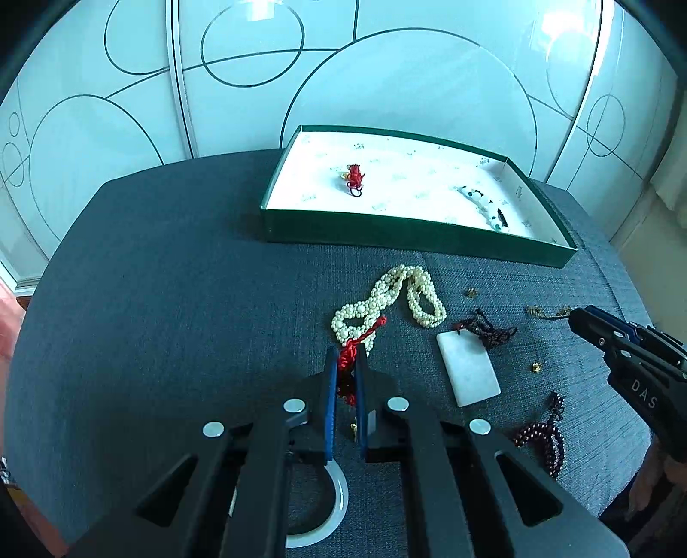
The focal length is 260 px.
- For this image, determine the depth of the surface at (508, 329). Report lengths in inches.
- The surface at (508, 329) sits about 7.0 inches away.
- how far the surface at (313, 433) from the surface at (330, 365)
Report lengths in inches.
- I get 1.4 inches.
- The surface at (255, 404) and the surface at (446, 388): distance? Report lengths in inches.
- It's about 4.7 inches.
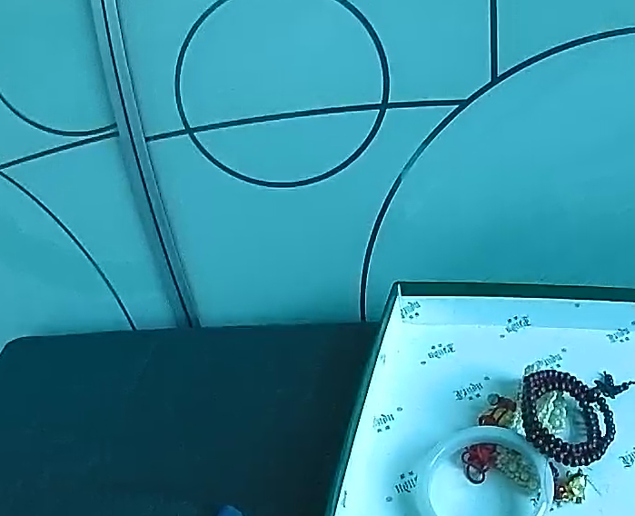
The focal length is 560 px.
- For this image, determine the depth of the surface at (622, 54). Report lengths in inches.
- The surface at (622, 54) sits about 11.9 inches away.
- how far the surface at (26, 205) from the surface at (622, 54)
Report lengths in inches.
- I get 19.0 inches.
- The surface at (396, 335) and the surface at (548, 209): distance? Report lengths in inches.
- It's about 5.5 inches.
